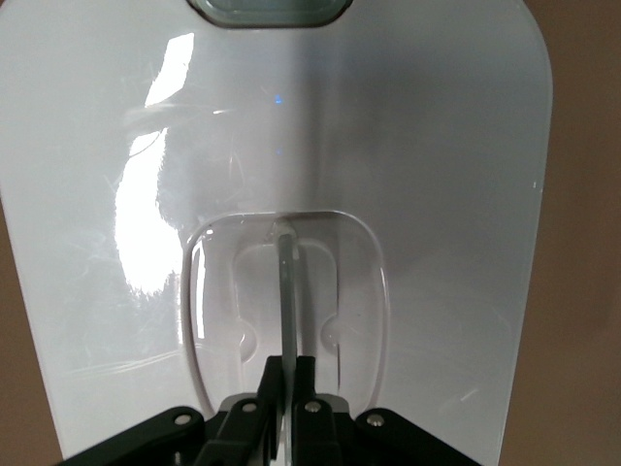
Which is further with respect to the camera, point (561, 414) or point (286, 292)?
point (561, 414)

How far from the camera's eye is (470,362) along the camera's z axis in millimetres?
248

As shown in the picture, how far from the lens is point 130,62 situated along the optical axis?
0.178m

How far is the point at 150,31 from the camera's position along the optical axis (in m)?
0.174

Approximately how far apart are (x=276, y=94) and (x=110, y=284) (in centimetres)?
14.0

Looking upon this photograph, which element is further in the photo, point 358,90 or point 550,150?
point 550,150

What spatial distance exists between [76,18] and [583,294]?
15.13 inches

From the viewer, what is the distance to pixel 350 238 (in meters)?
0.217

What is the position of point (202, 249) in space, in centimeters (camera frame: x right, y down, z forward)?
(-6.3, 0.7, 21.4)

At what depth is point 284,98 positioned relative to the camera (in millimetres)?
188

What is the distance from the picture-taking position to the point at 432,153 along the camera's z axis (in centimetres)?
20.5

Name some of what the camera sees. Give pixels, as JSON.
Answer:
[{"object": "clear handle", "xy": [287, 291]}]

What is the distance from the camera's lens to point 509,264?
232 mm

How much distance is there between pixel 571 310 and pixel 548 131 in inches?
6.81

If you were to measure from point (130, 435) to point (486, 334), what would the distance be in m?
0.217

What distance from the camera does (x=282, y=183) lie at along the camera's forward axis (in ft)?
0.671

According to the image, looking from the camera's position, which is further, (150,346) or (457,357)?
(457,357)

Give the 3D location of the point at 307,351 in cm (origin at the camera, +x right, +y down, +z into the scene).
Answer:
(-0.4, 7.0, 22.8)
